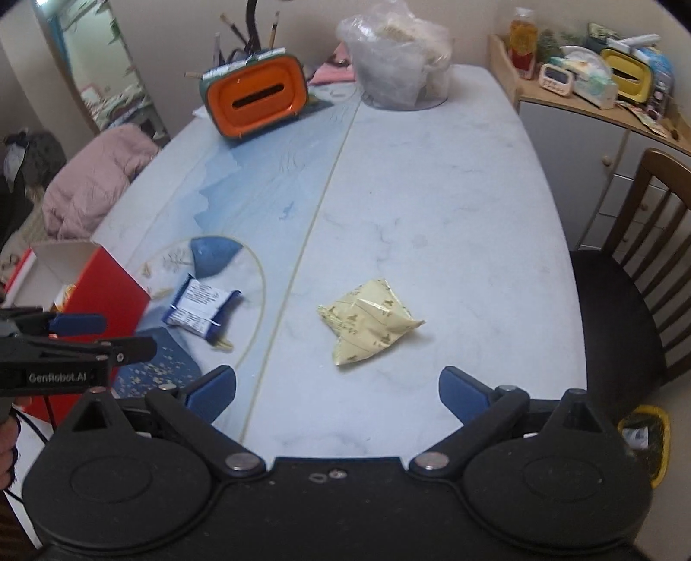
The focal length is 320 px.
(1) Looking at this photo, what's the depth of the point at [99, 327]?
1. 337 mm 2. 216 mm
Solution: 2
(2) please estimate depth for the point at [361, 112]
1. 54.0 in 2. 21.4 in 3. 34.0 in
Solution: 2
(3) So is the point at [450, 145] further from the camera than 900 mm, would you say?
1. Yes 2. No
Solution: 2
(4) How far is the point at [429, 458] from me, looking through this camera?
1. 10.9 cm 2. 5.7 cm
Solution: 2
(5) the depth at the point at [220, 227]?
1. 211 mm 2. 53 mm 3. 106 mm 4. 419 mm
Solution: 4
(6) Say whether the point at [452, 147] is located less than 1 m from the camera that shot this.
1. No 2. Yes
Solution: 2
